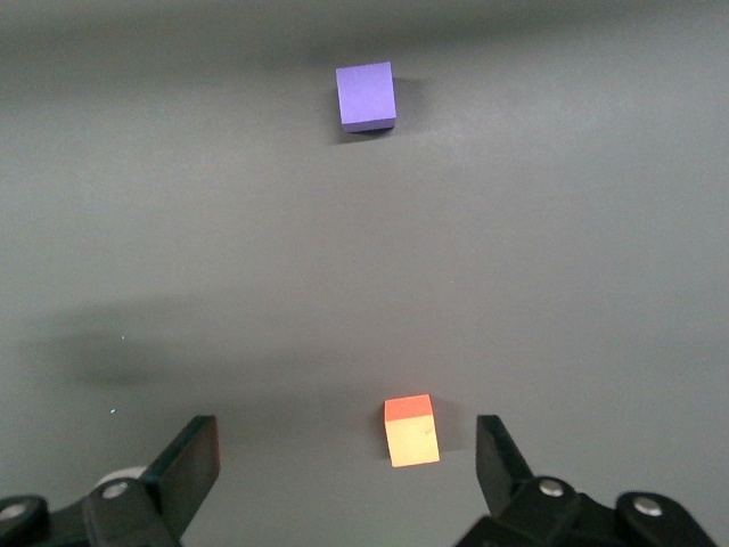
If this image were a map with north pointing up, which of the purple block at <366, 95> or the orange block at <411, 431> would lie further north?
the purple block

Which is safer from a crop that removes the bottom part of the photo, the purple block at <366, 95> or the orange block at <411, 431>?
the purple block

